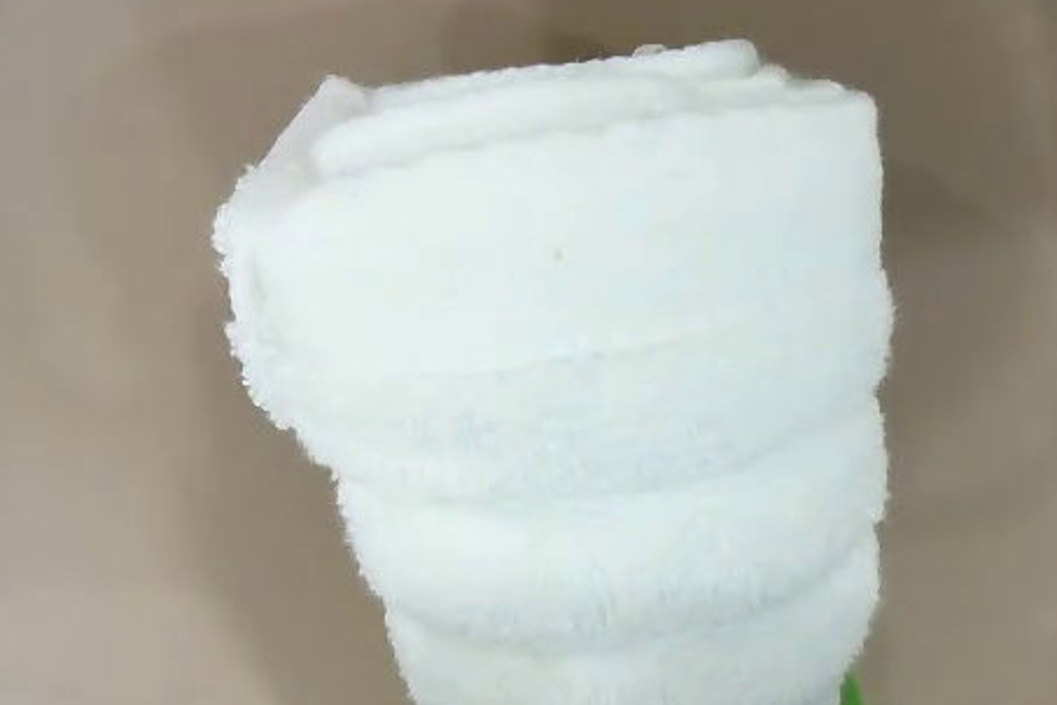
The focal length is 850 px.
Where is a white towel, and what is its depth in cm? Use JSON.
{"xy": [568, 311], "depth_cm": 7.0}
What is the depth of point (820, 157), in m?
0.075
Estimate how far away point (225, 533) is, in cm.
16.8
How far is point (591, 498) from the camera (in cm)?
7.6
